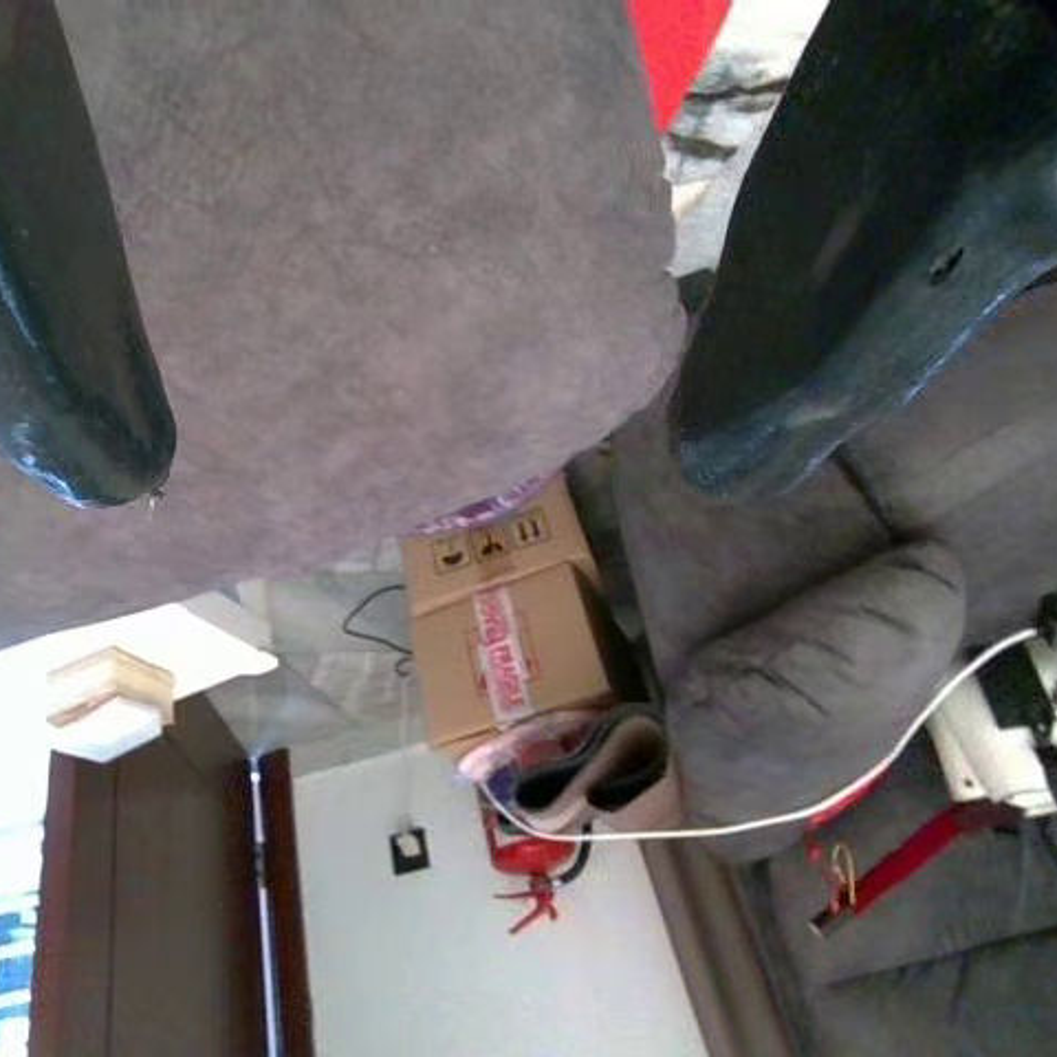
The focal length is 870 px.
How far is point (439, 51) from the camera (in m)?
0.258
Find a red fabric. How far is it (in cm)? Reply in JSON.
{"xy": [674, 31], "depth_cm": 39.4}
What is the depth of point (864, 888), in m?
0.990
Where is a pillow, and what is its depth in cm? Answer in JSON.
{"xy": [798, 699], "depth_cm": 75.6}
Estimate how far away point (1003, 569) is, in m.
0.859
